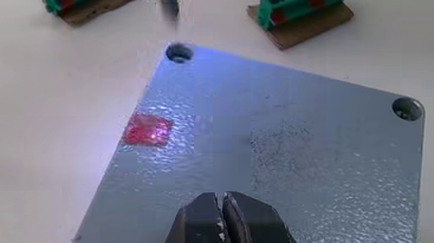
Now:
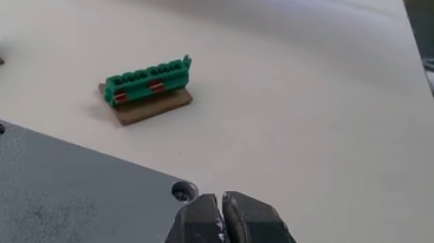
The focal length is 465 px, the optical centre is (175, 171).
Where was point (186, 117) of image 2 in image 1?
[349, 35]
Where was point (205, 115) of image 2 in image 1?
[370, 31]
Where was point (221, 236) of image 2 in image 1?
on the gripper
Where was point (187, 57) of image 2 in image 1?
out of view
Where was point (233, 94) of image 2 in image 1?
[400, 5]
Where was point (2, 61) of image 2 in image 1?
out of view
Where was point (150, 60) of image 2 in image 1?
out of view
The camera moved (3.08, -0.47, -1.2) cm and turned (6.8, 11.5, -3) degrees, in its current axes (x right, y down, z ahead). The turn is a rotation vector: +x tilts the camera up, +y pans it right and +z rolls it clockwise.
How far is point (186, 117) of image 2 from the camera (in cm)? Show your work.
In image 1: (349, 35)
Lens distortion: small
Without the rotation = (349, 35) rotated by (-6.8, -11.5, 3) degrees = (251, 105)
Shift in x = 251 − 186 = 65 px
Pixels from centre = 251 − 175 = 76 px
Depth = (focal length × move right − pixels from centre × move ahead) ÷ shift = (465 × 3.08 − 76 × (-1.2)) ÷ 65 = (1432.2 − (-91.2)) ÷ 65 = 1523.4 ÷ 65 = 23.4 cm
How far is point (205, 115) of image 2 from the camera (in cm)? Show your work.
In image 1: (370, 31)
Lens distortion: small
Without the rotation = (370, 31) rotated by (-6.8, -11.5, 3) degrees = (269, 103)
Shift in x = 269 − 205 = 64 px
Pixels from centre = 269 − 175 = 94 px
Depth = (focal length × move right − pixels from centre × move ahead) ÷ shift = (465 × 3.08 − 94 × (-1.2)) ÷ 64 = (1432.2 − (-112.8)) ÷ 64 = 1545 ÷ 64 = 24.1 cm
